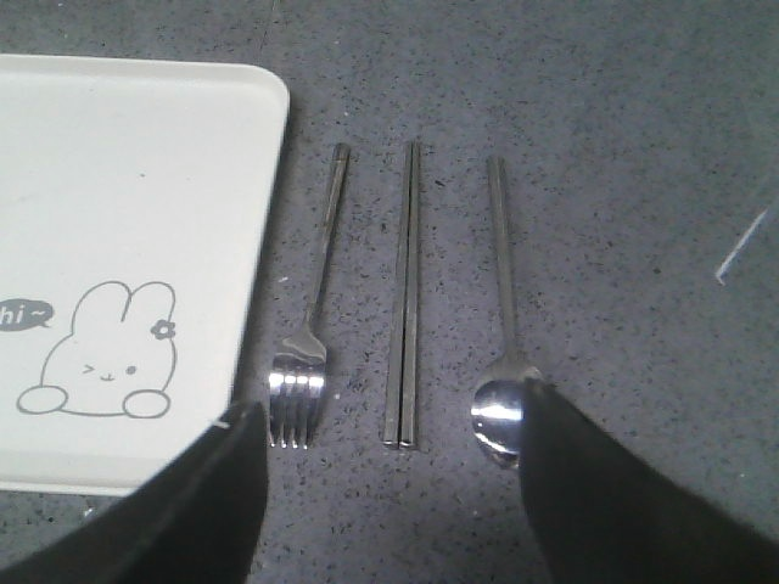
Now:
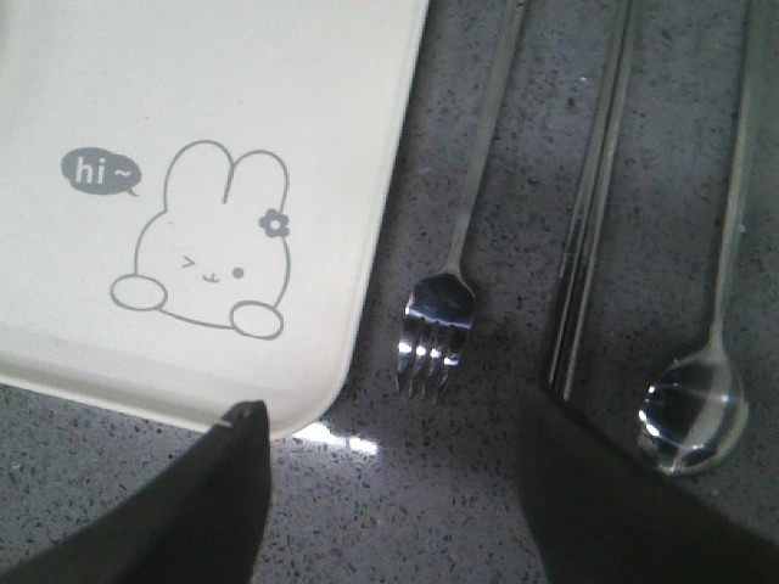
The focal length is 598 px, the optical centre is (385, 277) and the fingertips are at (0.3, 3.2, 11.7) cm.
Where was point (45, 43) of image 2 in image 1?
out of view
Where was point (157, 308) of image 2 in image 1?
[58, 409]
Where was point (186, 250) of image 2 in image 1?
[87, 360]
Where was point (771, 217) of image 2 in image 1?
[535, 274]
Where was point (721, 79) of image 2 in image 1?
[480, 202]
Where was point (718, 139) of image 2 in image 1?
[487, 234]
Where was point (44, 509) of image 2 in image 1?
out of view
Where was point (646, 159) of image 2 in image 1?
[441, 252]
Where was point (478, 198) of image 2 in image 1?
[323, 287]
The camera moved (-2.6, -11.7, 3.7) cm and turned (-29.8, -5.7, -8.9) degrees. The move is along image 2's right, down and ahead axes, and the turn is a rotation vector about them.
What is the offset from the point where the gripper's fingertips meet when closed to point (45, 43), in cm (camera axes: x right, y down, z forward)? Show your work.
Match in image 1: out of view, so can't triangulate
Estimated depth ≈ 24.3 cm
Right of the camera ≈ -13.7 cm
Down from the camera ≈ -9.4 cm
From the fingertips = (right, down, depth) - fingertips = (-13.7, -9.4, 24.3) - (0.3, 3.2, 11.7) = (-14.0, -12.6, 12.6) cm
Would the fingertips close on that exact spot? no
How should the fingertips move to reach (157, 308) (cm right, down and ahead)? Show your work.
Match in image 1: (58, 409)
Lens distortion: small
Without the rotation = (58, 409) rotated by (29.8, 5.7, 8.9) degrees = (128, 44)
Shift in y = 44 - 308 = -264 px
Pixels from centre = 44 - 277 = -233 px
Depth = (focal length × move down - pixels from centre × move ahead) / shift = (598 × (-11.7) - (-233) × 3.7) / (-264) = (-6996.6 - (-862.1)) / (-264) = -6134.5 / (-264) = 23.2 cm
Right of the camera = (x - centre x) × depth / focal length = (157 - 385) × 23.2 / 598 = -8.8 cm
Down from the camera = (y - centre y) × depth / focal length = (308 - 277) × 23.2 / 598 = 1.2 cm
From the fingertips = (right, down, depth) - fingertips = (-8.8, 1.2, 23.2) - (0.3, 3.2, 11.7) = (-9.1, -2.0, 11.5) cm
Would the fingertips close on that exact spot? no
